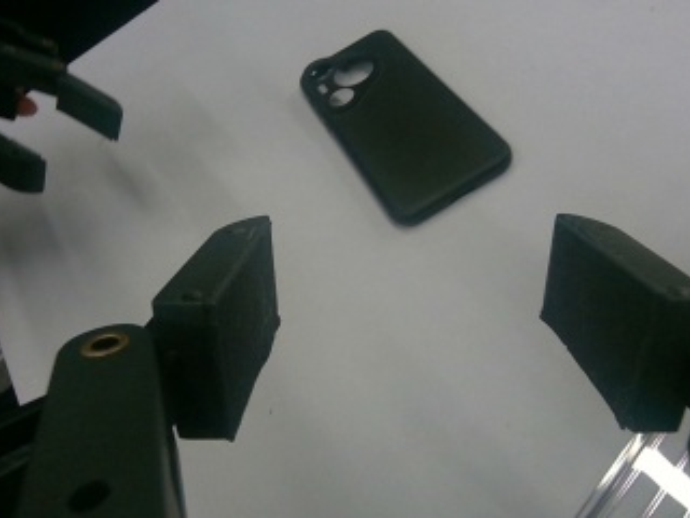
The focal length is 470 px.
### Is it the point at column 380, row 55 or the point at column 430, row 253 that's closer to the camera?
The point at column 430, row 253.

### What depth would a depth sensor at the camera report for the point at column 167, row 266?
0.305 metres.

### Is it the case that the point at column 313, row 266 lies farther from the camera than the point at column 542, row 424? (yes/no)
Yes.

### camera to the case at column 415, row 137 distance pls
0.278 metres.

